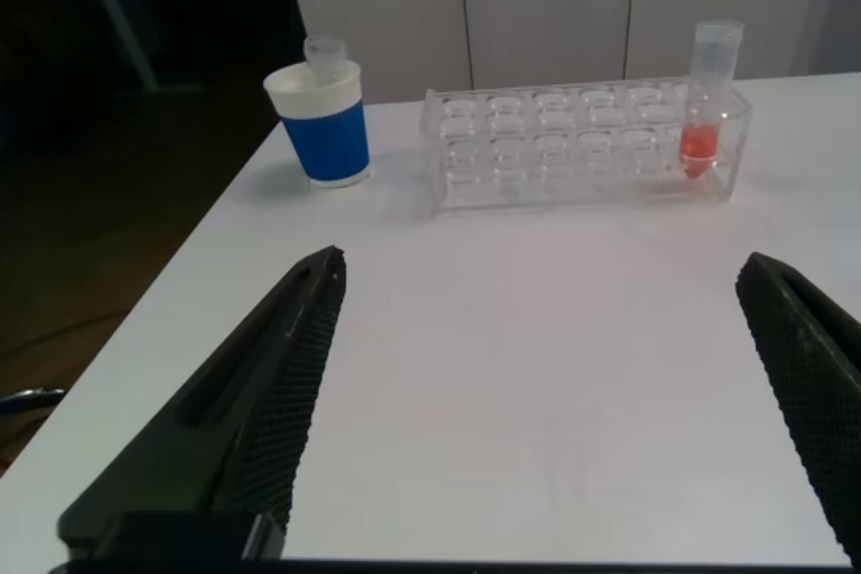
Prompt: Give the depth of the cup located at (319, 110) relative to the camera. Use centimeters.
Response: 40.8 cm from the camera.

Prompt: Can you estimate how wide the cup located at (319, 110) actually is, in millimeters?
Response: Looks like 63 mm.

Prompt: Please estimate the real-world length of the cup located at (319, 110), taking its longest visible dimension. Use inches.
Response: My estimate is 3.8 in.

